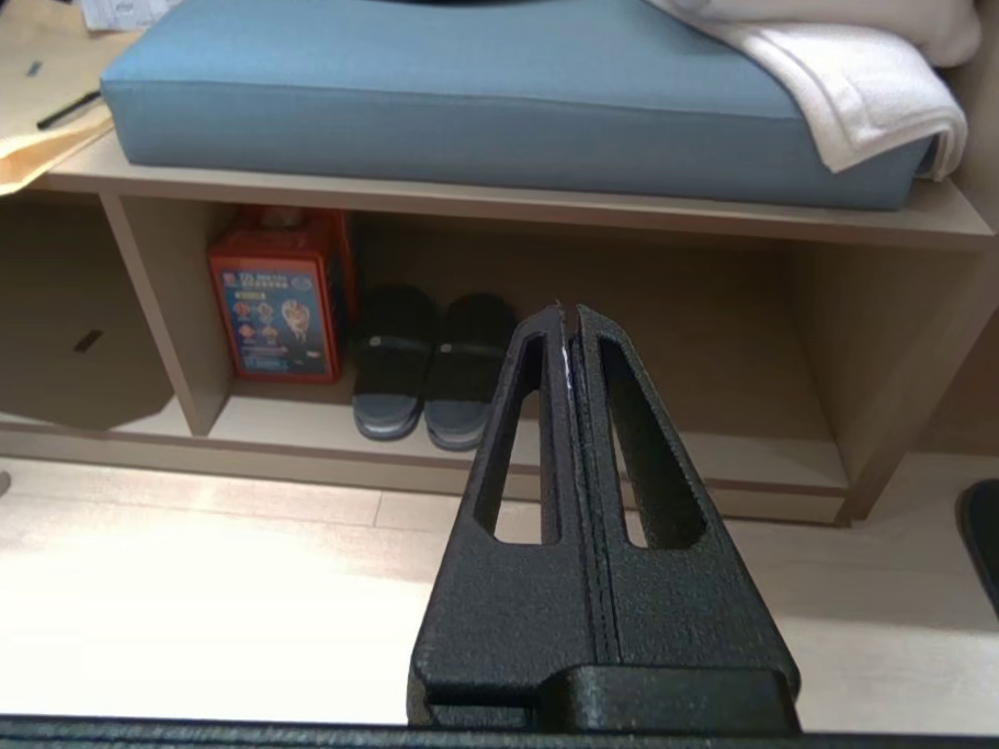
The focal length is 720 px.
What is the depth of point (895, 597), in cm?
82.4
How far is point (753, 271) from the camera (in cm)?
113.5
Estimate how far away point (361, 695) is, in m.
0.72
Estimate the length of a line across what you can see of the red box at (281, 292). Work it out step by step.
True size ≈ 20.1 cm
Edge pixels: (281, 226), (281, 381)
Size in the image = 381 - 226 = 155 px
